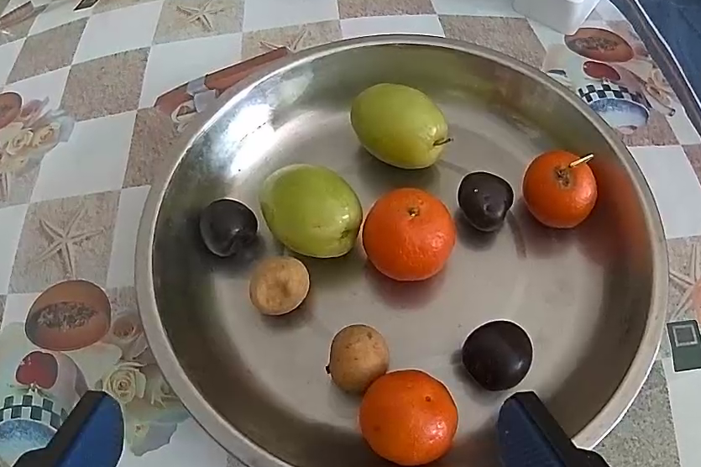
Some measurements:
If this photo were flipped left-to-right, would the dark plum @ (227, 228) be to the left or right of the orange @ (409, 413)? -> Right
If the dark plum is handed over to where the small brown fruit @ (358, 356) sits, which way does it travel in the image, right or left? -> Right
